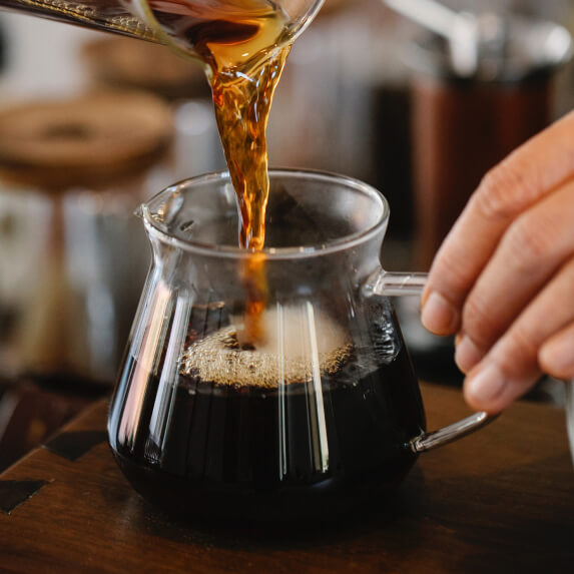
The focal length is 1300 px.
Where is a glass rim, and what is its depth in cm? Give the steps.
Pixel: (270, 251)
Edge pixels: (144, 223), (389, 213)
Size in the image = √((389 − 144)² + (223 − 213)²) = 245 px
Physical size ≈ 7.6 cm
Depth = focal length × physical size / size in the image = 1300 × 7.6 / 245 = 40.3 cm
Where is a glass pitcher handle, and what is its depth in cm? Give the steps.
Pixel: (454, 429)
Edge pixels: (392, 272), (454, 439)
Size in the image = √((454 − 392)² + (439 − 272)²) = 178 px
Physical size ≈ 5.7 cm
Depth = focal length × physical size / size in the image = 1300 × 5.7 / 178 = 41.6 cm
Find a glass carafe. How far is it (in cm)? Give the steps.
Pixel: (279, 381)
Edge pixels: (258, 519), (279, 170)
Size in the image = √((279 − 258)² + (519 − 170)²) = 350 px
Physical size ≈ 10.8 cm
Depth = focal length × physical size / size in the image = 1300 × 10.8 / 350 = 40.1 cm
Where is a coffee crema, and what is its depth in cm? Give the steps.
Pixel: (273, 354)
Edge pixels: (181, 366), (348, 340)
Size in the image = √((348 − 181)² + (366 − 340)²) = 169 px
Physical size ≈ 5.2 cm
Depth = focal length × physical size / size in the image = 1300 × 5.2 / 169 = 40.0 cm
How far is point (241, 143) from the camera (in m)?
0.448
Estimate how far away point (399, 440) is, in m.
0.410
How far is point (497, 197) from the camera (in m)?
0.380
